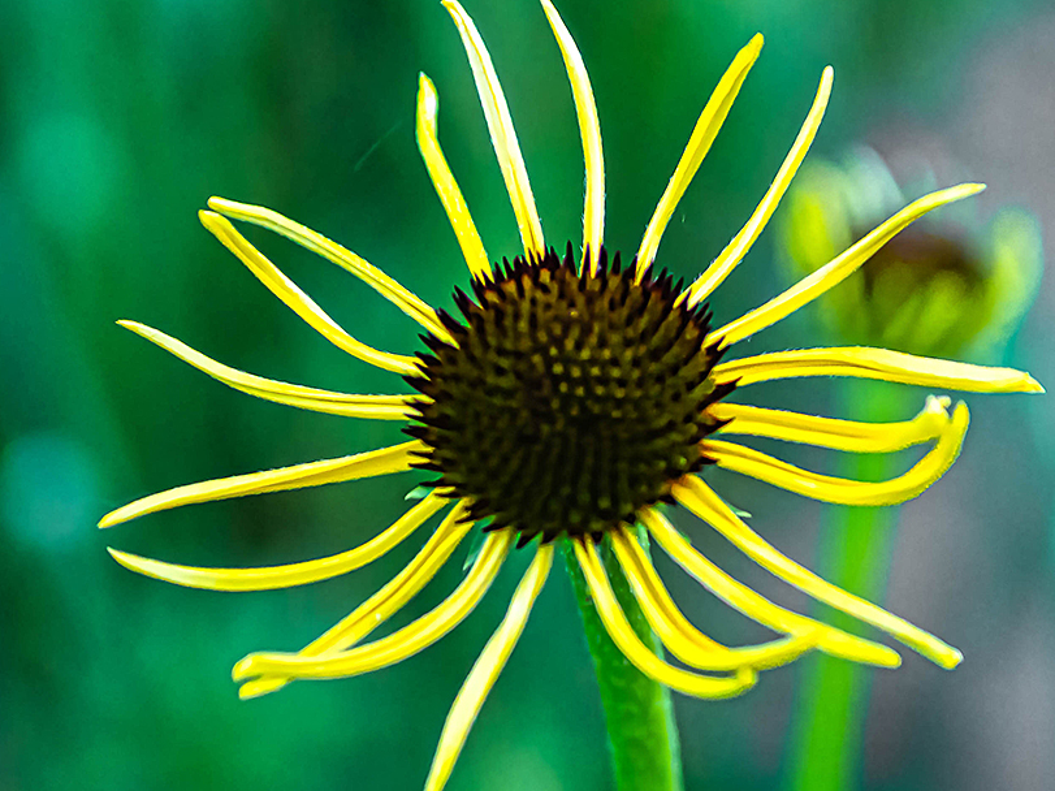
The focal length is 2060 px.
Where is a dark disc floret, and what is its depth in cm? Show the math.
Location: (566, 396)
Opposite edges: (420, 458), (714, 346)
Size in the image = sqrt((714 - 420)**2 + (458 - 346)**2) = 315 px
Actual size ~ 2.8 cm
Depth = focal length * actual size / size in the image = 2060 * 2.8 / 315 = 18.3 cm
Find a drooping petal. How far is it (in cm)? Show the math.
Location: (286, 571)
Opposite edges: (125, 566), (445, 504)
Size in the image = sqrt((445 - 125)**2 + (566 - 504)**2) = 326 px
Actual size ~ 2.7 cm
Depth = focal length * actual size / size in the image = 2060 * 2.7 / 326 = 17.1 cm
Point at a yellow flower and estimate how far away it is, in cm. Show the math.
Location: (576, 422)
Opposite edges: (102, 526), (1025, 376)
Size in the image = sqrt((1025 - 102)**2 + (526 - 376)**2) = 935 px
Actual size ~ 8.1 cm
Depth = focal length * actual size / size in the image = 2060 * 8.1 / 935 = 17.8 cm
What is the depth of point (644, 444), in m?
0.177
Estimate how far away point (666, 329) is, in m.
0.187
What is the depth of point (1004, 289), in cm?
27.3
